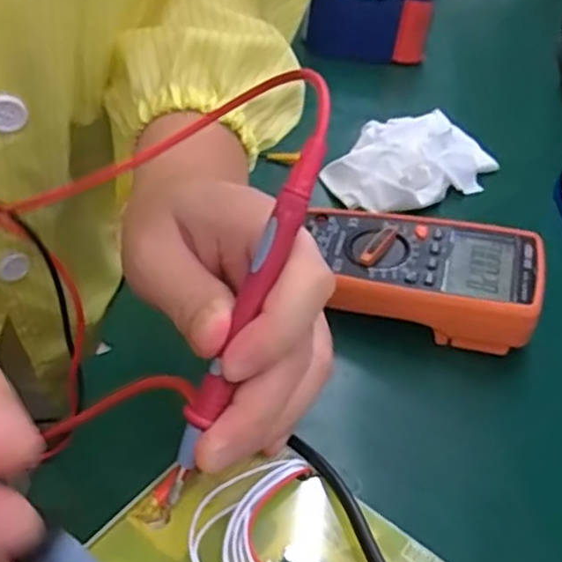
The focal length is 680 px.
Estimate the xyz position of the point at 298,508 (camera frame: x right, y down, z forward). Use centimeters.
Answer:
(0.6, 8.2, 23.8)

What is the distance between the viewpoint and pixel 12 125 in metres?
0.337

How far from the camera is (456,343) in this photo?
491 millimetres

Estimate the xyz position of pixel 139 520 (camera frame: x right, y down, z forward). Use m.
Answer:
(-0.049, 0.083, 0.229)

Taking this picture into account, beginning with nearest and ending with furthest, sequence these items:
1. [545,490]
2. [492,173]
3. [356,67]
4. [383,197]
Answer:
[545,490], [383,197], [492,173], [356,67]

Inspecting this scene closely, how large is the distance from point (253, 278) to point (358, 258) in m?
0.279

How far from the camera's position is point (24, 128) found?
339mm

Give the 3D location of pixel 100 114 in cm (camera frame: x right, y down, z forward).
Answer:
(-9.3, -8.5, 36.1)

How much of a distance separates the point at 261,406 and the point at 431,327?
28.3 centimetres

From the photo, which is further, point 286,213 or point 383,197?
point 383,197

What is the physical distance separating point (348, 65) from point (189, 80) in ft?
1.766

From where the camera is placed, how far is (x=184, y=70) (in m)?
0.328

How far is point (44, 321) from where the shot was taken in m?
0.470

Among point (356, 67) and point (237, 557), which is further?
point (356, 67)

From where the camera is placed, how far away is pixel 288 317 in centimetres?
21.7

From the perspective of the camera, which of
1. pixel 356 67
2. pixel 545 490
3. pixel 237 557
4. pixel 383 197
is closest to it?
pixel 237 557

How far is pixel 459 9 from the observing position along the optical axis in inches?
47.89

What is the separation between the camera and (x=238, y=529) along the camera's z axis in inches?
8.65

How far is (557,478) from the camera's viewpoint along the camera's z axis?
1.462 feet

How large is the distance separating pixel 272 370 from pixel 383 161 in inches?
16.32

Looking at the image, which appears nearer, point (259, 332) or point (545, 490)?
point (259, 332)

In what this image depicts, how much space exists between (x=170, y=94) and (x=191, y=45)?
0.024m

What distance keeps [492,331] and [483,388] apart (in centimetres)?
4.5
